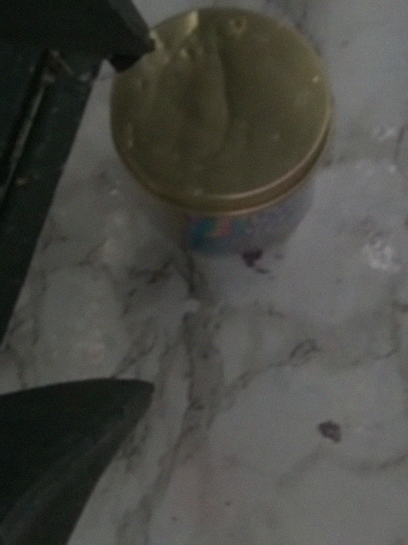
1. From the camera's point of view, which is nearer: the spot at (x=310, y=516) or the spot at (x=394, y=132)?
the spot at (x=310, y=516)
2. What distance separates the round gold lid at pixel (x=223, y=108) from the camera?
approx. 26.0 centimetres
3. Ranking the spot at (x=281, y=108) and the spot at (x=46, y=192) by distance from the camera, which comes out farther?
the spot at (x=46, y=192)
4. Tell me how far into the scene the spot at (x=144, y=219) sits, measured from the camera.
approx. 31.8 centimetres
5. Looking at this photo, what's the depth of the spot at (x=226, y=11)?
approx. 27.4 centimetres
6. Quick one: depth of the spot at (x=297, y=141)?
approx. 25.4 centimetres
